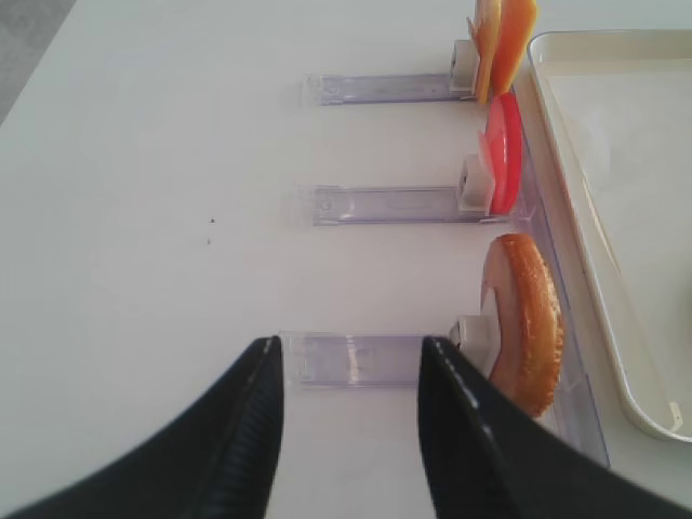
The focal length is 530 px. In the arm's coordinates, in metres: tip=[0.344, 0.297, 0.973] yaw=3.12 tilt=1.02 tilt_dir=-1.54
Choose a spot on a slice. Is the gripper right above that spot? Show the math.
Slice: pixel (524, 373)
Where the gripper would land: (379, 514)
Gap right in the image ≈ 0.070 m
Gap up in the image ≈ 0.043 m
Image right, in the arm's axes = (cos(yaw), sin(yaw)) = (cos(3.12), sin(3.12)) = (-1.000, 0.022)
Image up, in the arm's axes = (-sin(yaw), cos(yaw)) = (-0.022, -1.000)
Move = gap right · image right + gap up · image up = 0.070 · (-1.000, 0.022) + 0.043 · (-0.022, -1.000) = (-0.071, -0.041) m
New position = tip + move = (0.344, 0.297) + (-0.071, -0.041) = (0.273, 0.256) m
Length of the move = √((-0.071)² + (-0.041)²) = 0.082 m
Lined up (within 0.02 m)? 0.082 ≥ 0.02, so no
